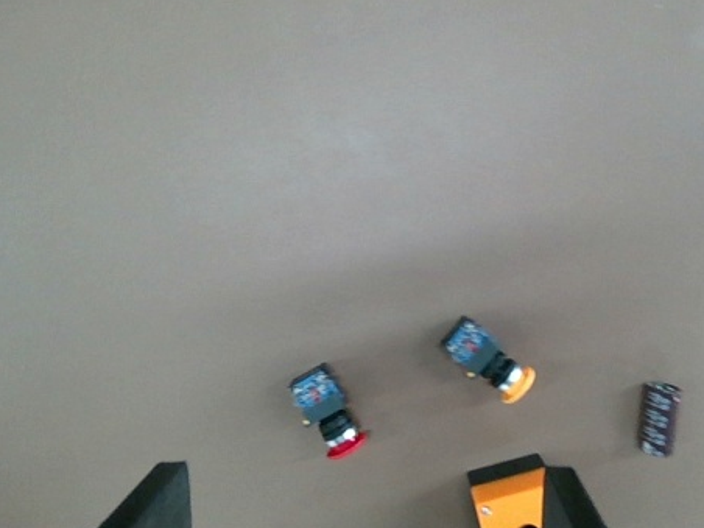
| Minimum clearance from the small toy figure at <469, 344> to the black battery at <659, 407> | 0.109 m |
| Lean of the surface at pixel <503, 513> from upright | 86° |
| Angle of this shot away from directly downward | 7° |
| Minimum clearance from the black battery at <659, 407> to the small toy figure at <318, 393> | 0.251 m |
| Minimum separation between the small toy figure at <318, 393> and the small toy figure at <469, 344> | 0.094 m |
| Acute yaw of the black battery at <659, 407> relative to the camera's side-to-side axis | 86° |
